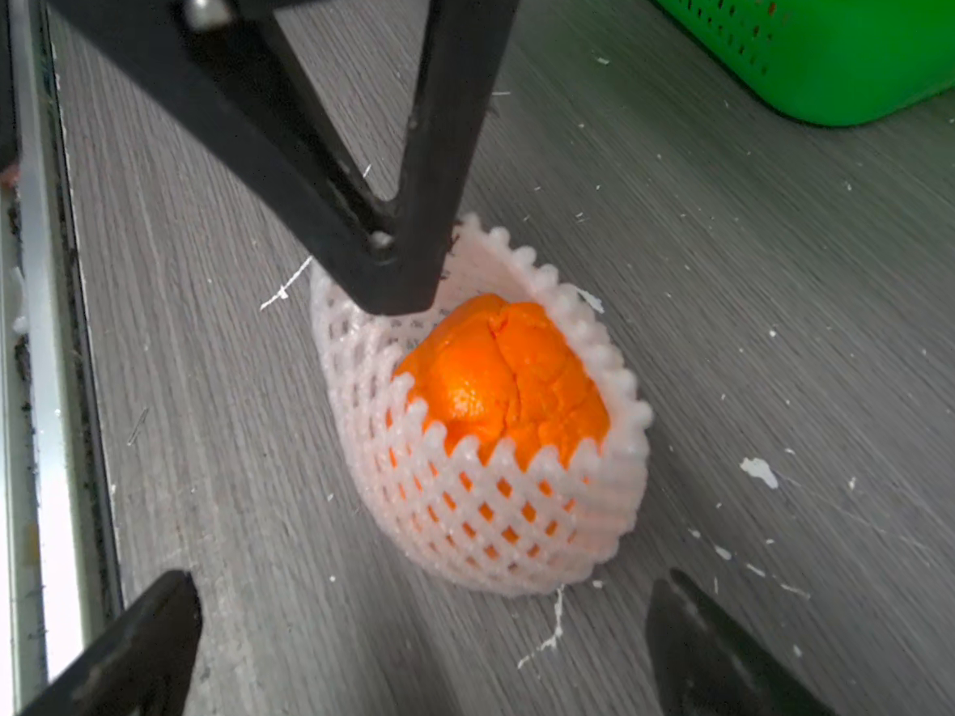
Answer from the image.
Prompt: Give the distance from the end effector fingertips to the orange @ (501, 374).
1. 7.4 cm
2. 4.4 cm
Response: 2

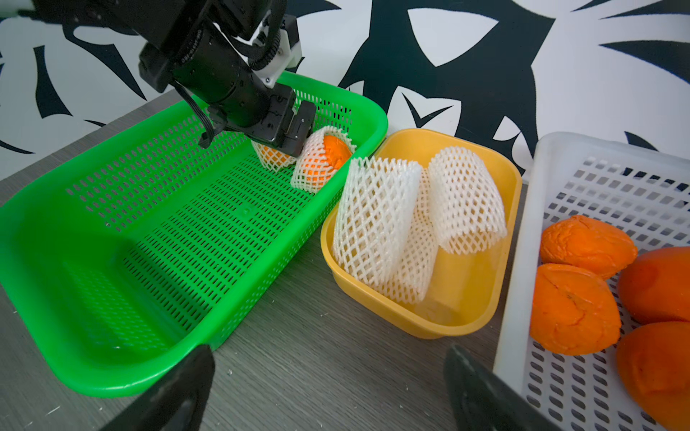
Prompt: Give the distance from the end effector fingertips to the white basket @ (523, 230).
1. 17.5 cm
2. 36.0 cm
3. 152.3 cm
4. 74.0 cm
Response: 1

